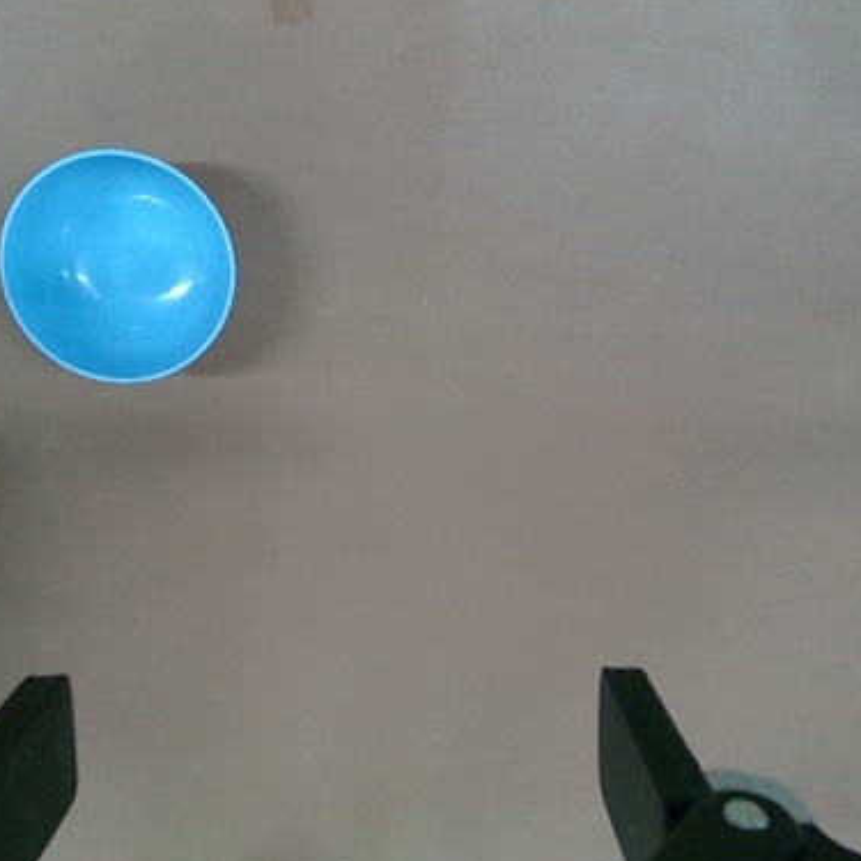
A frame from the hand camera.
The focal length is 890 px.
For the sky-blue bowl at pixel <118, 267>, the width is 13 cm.
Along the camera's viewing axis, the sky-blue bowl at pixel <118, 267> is 55 cm out.
